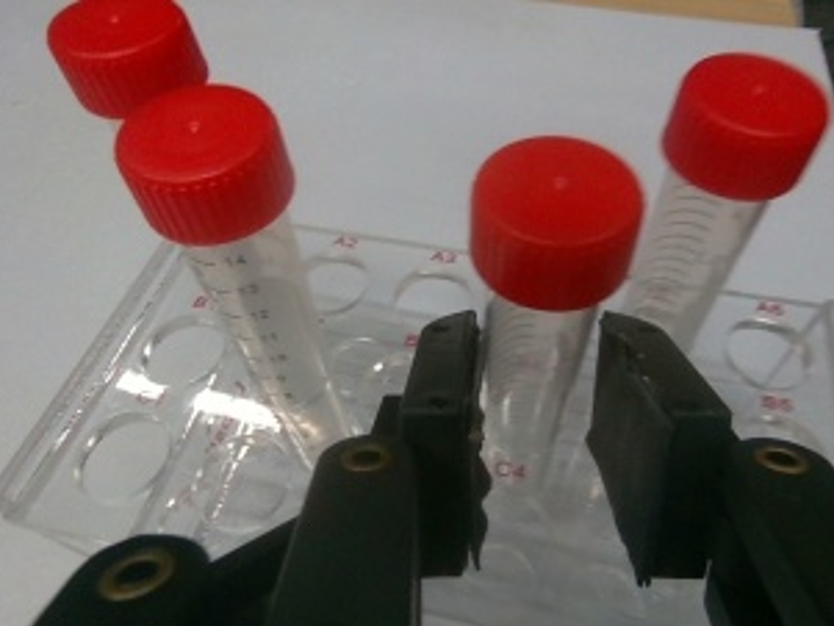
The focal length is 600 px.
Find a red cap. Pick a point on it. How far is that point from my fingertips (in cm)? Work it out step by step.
Where the fingertips would meet: pixel (525, 367), depth: about 11.2 cm
Red cap: pixel (558, 192), depth: about 5.8 cm
Ahead = object depth - fingertip depth = 5.8 - 11.2 = -5.4 cm
Right of the fingertips: about -0.1 cm
Down from the fingertips: about -2.0 cm
Straight-line distance = sqrt(ahead^2 + right^2 + down^2) = sqrt((-5.4)^2 + (-0.1)^2 + (-2.0)^2) = 5.8 cm
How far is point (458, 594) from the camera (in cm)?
15.7
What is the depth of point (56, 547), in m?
0.172
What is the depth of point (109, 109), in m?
0.094
